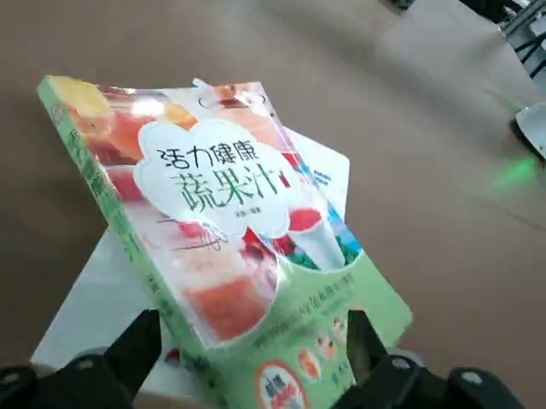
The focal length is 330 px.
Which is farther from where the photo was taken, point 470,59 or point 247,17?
point 470,59

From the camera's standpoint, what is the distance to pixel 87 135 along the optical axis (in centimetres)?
18.4

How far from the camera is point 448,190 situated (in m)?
0.494

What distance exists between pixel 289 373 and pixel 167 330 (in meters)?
0.075

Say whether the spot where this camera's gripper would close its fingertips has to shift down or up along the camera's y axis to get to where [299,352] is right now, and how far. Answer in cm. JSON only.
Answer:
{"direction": "down", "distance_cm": 3.5}

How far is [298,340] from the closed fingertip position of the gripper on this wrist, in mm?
59

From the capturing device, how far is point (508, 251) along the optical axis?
19.23 inches

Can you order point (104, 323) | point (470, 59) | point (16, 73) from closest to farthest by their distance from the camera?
point (104, 323) < point (16, 73) < point (470, 59)

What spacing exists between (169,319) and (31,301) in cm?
10.3

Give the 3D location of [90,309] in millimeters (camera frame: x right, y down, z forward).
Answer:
(-102, 56, 182)

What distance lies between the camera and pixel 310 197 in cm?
26.3

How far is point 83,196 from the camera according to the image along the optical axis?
251mm

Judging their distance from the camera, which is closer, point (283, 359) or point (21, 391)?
point (21, 391)

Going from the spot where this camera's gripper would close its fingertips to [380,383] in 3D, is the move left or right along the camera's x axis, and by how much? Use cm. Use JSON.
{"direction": "right", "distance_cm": 3.7}

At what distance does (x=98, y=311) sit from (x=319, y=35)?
531 millimetres

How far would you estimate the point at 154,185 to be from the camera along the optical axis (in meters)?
0.193

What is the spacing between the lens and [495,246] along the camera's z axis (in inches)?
18.82

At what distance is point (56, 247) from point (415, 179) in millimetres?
432

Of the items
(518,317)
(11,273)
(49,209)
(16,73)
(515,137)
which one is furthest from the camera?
(515,137)

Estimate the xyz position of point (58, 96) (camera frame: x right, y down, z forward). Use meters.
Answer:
(-0.123, -0.064, 0.187)

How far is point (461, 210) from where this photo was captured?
484 millimetres

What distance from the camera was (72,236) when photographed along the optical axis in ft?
0.768

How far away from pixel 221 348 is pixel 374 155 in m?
0.354

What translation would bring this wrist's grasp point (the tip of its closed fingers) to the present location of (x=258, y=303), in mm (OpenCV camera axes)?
(-1, 6, 41)

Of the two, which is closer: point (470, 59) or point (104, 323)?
point (104, 323)

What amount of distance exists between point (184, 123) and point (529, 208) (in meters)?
0.635

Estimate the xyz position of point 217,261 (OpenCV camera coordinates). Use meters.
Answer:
(-0.034, 0.030, 0.194)
